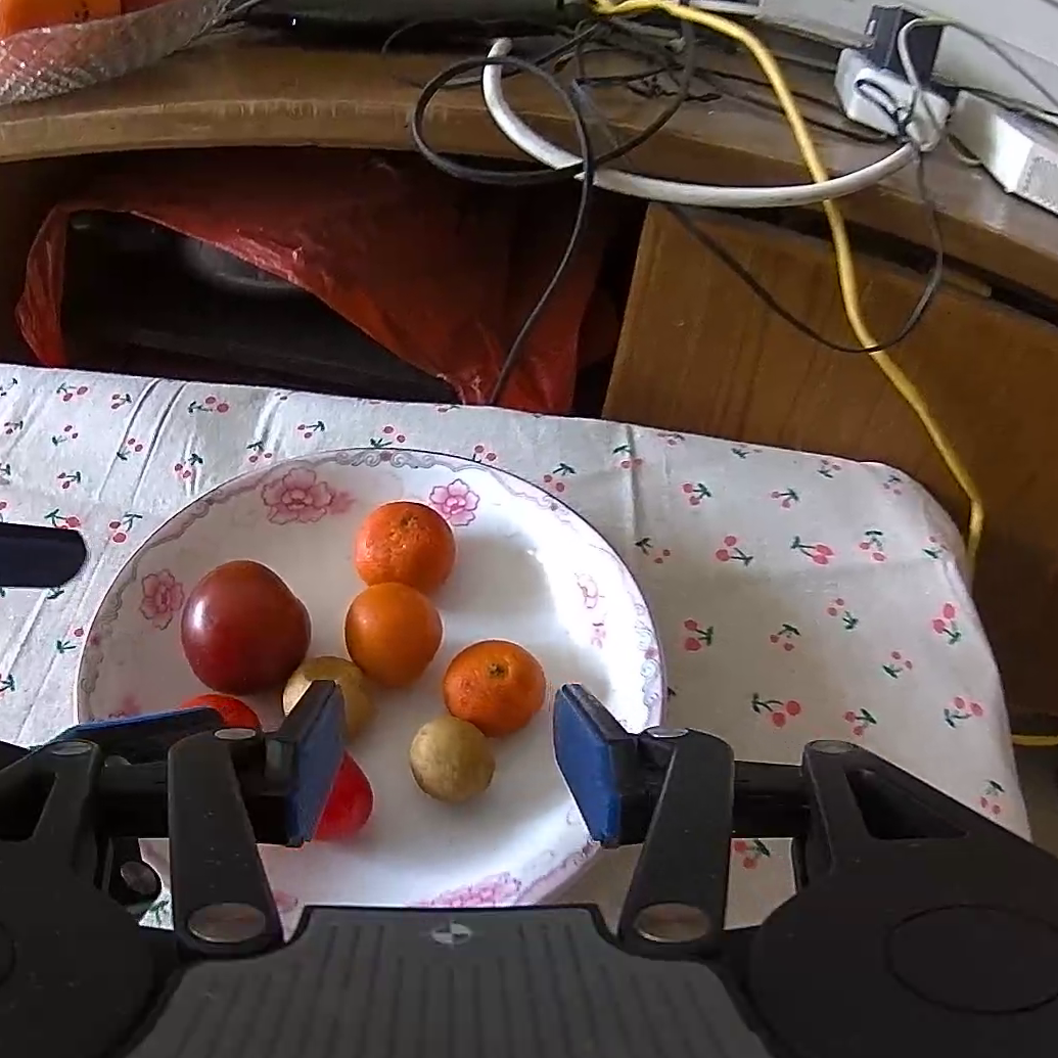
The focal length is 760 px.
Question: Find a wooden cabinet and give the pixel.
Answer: (811, 369)

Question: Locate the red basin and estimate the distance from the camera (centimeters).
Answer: not in frame

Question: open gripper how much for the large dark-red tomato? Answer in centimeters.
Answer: 4.0 cm

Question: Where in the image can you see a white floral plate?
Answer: (560, 527)

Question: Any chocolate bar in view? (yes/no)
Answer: no

